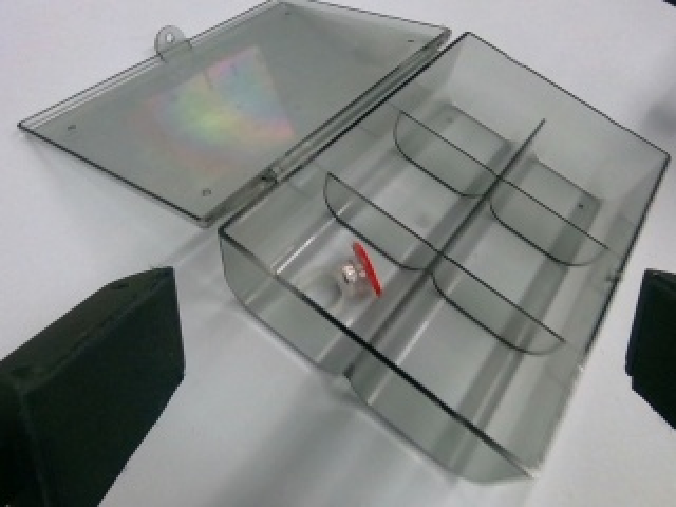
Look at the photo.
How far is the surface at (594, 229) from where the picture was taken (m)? 0.242 m
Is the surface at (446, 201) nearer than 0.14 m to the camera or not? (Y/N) N
